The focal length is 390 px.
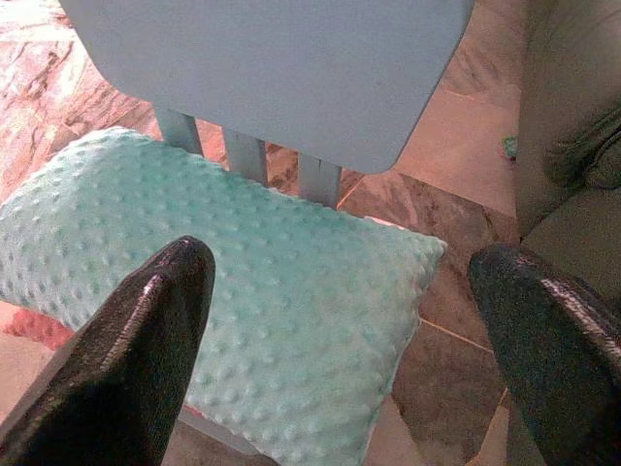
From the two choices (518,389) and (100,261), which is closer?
(518,389)

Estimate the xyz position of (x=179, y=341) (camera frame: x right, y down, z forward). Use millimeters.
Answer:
(-26, 22, 78)

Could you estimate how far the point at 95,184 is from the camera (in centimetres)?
39.3

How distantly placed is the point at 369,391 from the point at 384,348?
0.036 m

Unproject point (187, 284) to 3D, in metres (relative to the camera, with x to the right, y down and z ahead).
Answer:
(-0.025, 0.011, 0.083)

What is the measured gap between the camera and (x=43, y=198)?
388 millimetres

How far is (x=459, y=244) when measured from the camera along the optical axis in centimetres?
88.3

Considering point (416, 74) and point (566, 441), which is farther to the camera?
point (416, 74)

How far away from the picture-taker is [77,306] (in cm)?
35.0

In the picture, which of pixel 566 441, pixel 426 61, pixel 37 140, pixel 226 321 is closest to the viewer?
pixel 566 441

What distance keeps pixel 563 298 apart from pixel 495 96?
116.5 centimetres

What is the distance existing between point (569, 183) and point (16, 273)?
73.4cm

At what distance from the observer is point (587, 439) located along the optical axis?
0.065 metres

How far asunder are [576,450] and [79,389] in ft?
0.262

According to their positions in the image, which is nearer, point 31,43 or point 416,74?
point 416,74

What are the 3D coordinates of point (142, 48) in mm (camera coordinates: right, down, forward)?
(-159, -174, 377)

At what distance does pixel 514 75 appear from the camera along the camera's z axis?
3.630ft

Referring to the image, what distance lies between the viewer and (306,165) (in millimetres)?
414

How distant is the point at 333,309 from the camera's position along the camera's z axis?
1.071 ft

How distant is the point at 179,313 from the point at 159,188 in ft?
1.117

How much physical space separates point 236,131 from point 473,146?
2.525 feet

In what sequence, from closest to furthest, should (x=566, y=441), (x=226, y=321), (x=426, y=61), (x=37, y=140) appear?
(x=566, y=441) → (x=426, y=61) → (x=226, y=321) → (x=37, y=140)

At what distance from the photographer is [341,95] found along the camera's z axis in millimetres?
318
